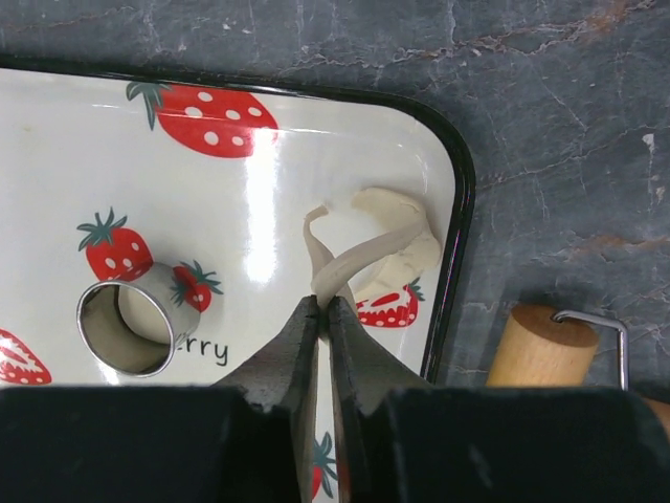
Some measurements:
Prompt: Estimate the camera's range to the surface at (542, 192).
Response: Estimated at 216 millimeters.

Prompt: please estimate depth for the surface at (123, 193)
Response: Close to 259 millimeters.

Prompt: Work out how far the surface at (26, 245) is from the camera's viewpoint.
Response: About 286 millimeters from the camera.

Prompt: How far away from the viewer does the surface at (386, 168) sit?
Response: The surface at (386, 168) sits about 223 millimeters away.

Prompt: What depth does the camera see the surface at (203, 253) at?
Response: I'd say 262 millimeters.

